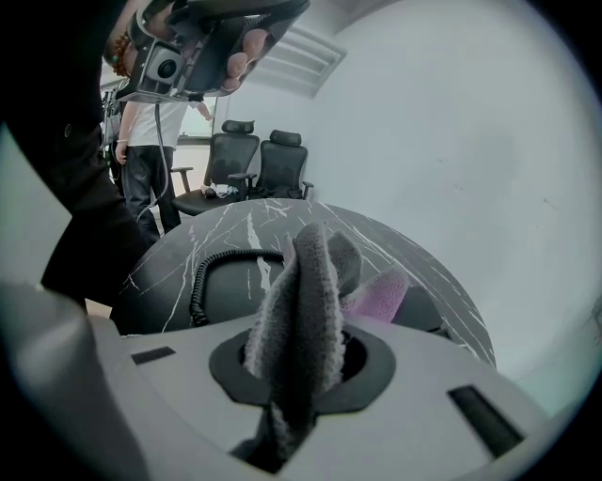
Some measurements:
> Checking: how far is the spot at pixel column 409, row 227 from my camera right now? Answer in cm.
62.3 cm
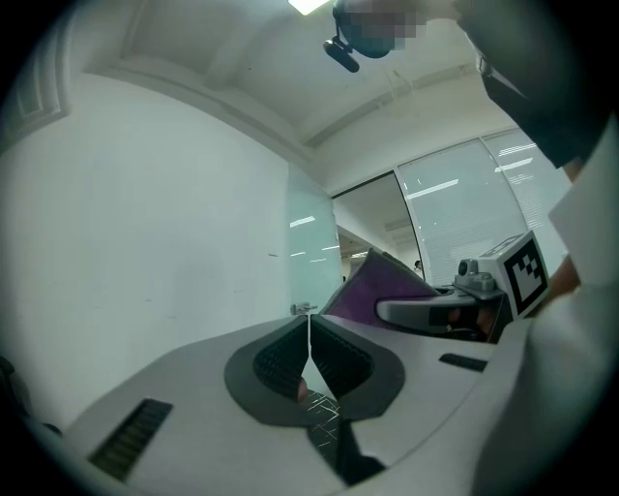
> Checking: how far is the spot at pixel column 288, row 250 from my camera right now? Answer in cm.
112.3 cm
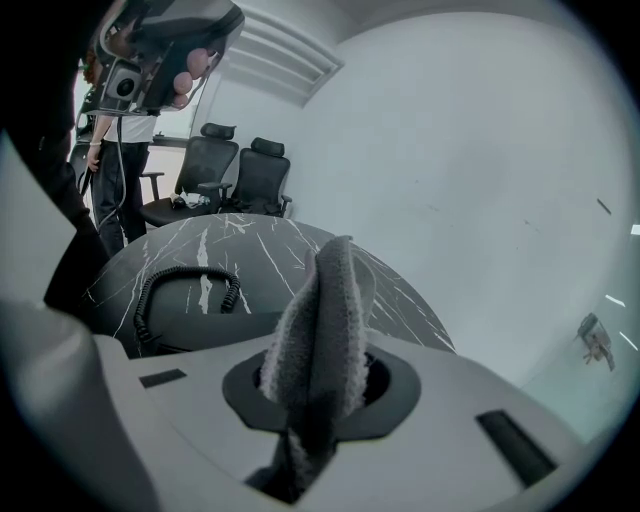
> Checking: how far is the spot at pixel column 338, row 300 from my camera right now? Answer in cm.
7.9 cm
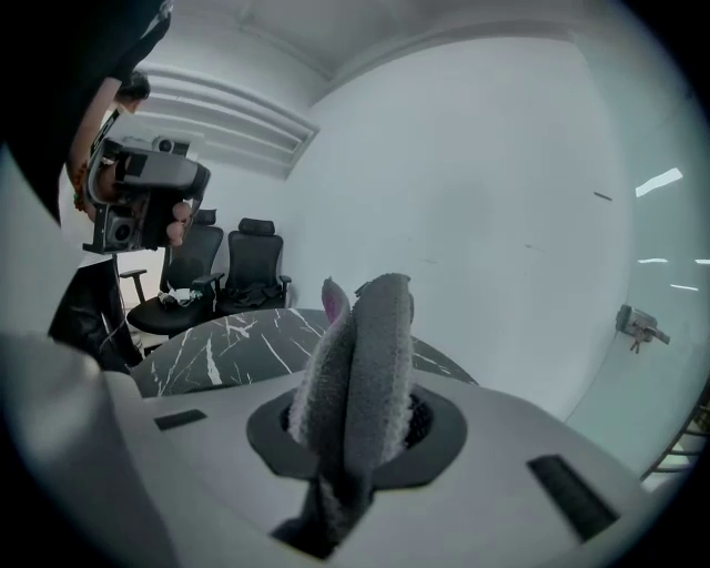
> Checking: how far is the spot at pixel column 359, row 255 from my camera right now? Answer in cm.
92.5 cm
